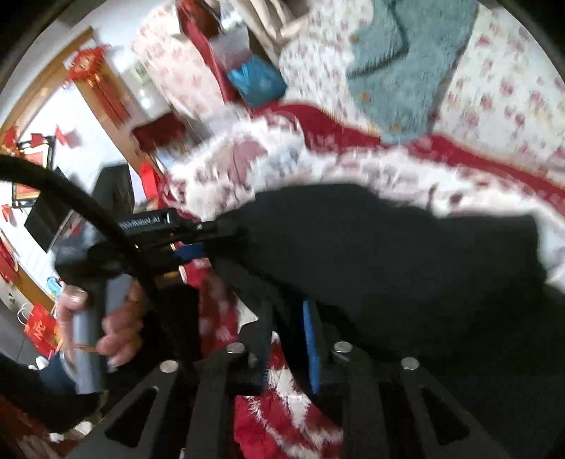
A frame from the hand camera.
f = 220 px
Question: depth of the blue bag at (258,81)
(a) 77.6 centimeters
(b) 55.1 centimeters
(c) 39.1 centimeters
(d) 109.4 centimeters
Answer: a

Question: Pixel (266,318) vs the pants at (405,268), which is nearer the lens?
(a) the pants at (405,268)
(b) pixel (266,318)
Answer: b

Question: Find which of pixel (379,242) and pixel (334,229) lies farther from the camera.
(a) pixel (334,229)
(b) pixel (379,242)
Answer: a

Question: For this image, determine the depth of pixel (176,222).
(a) 16.9 centimeters
(b) 8.8 centimeters
Answer: a

Question: What's the depth to pixel (164,141)?
(a) 110.5 centimeters
(b) 307.1 centimeters
(c) 184.2 centimeters
(d) 66.3 centimeters
Answer: a

Question: Looking at this photo, what's the depth of pixel (393,320)?
(a) 6.8 centimeters
(b) 2.6 centimeters
(c) 11.1 centimeters
(d) 4.2 centimeters
Answer: c

Question: i need the depth for pixel (140,192)
(a) 91.9 centimeters
(b) 240.5 centimeters
(c) 389.1 centimeters
(d) 148.6 centimeters
Answer: d

Question: How distant is the blue bag at (258,81) from the pants at (405,268)?
(a) 49.8 centimeters
(b) 104.2 centimeters
Answer: b

